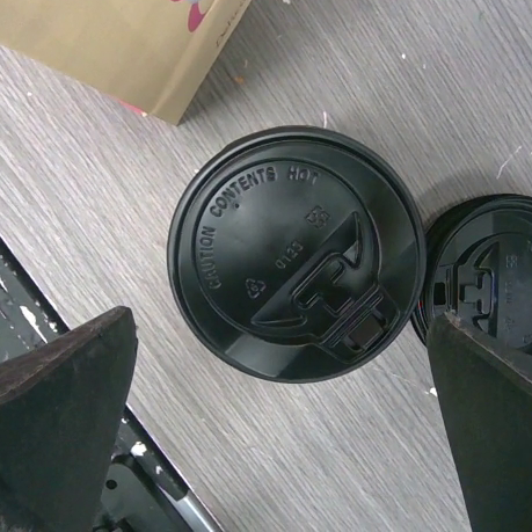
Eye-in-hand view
The real width of the lid @ (298, 253) is roughly 0.084 meters.
A string stretched from the lid @ (298, 253) to the bag @ (131, 33) would measure 0.080 meters.
